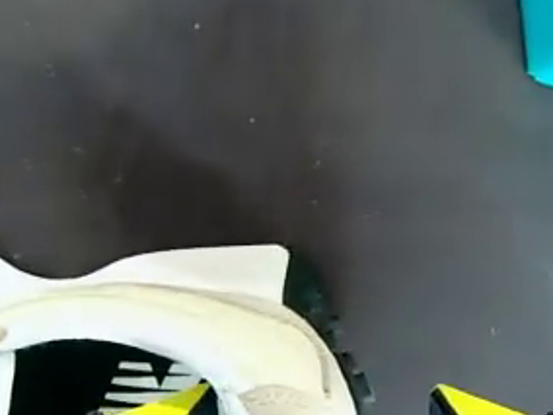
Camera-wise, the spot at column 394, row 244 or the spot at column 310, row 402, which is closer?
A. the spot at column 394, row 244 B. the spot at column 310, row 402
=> B
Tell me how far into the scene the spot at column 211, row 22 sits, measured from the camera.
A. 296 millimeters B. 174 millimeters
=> B
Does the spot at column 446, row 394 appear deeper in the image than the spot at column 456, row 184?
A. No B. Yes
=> A
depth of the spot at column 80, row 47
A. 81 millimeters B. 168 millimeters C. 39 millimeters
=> B
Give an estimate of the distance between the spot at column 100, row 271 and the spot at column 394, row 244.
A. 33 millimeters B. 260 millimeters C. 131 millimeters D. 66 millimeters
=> C
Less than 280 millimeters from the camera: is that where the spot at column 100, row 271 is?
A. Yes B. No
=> A
